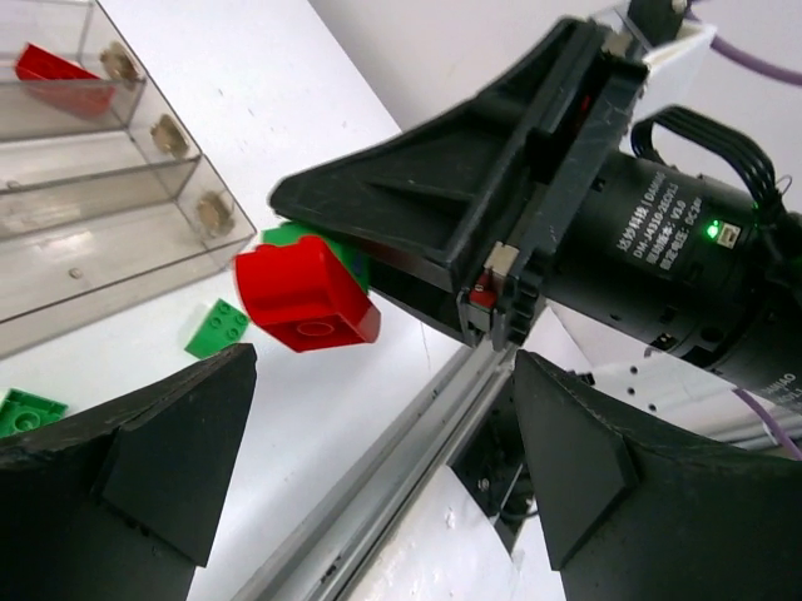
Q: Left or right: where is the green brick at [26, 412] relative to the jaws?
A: left
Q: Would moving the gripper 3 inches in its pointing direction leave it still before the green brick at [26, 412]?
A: no
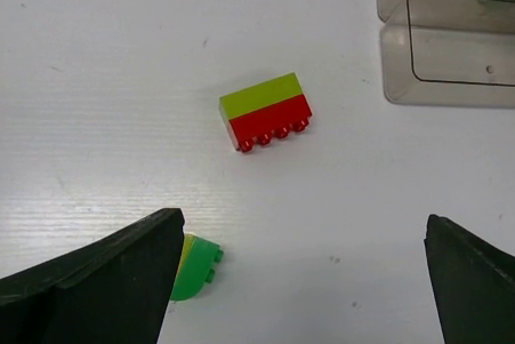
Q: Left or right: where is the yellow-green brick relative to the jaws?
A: left
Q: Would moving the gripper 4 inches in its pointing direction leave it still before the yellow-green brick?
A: yes
